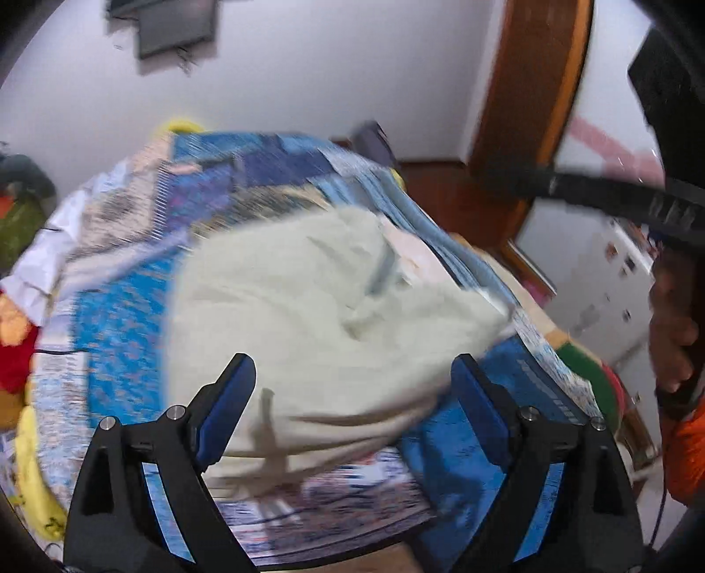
pixel (540, 318)/pixel (471, 190) farther from lens: Pixel (471, 190)
pixel (378, 191) z-depth: 0.514 meters
pixel (345, 471) depth from viewpoint: 0.175 meters
